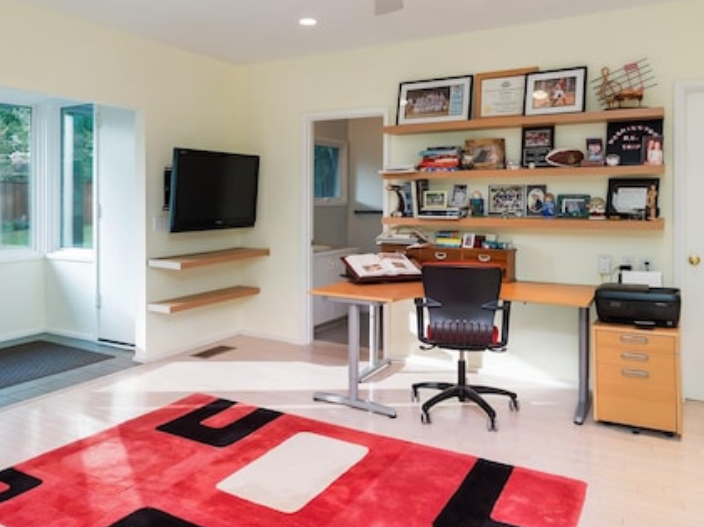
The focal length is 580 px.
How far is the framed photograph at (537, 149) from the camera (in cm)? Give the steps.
Edge pixels: (537, 126), (537, 167)
Physical size ≈ 29.3 cm
Size in pixels = 167 - 126 = 41 px
Distance = focal length * physical size / size in pixels = 580 * 29.3 / 41 = 414.5 cm
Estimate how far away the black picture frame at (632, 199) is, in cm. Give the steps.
Edge pixels: (606, 199), (658, 199)
Physical size ≈ 34.5 cm
Size in pixels = 658 - 606 = 52 px
Distance = focal length * physical size / size in pixels = 580 * 34.5 / 52 = 384.8 cm
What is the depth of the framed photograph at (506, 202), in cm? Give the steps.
Edge pixels: (487, 202), (526, 202)
Physical size ≈ 29.2 cm
Size in pixels = 526 - 487 = 39 px
Distance = focal length * physical size / size in pixels = 580 * 29.2 / 39 = 434.3 cm
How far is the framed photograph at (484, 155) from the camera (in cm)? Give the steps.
Edge pixels: (463, 153), (505, 153)
Physical size ≈ 31.6 cm
Size in pixels = 505 - 463 = 42 px
Distance = focal length * physical size / size in pixels = 580 * 31.6 / 42 = 436.4 cm
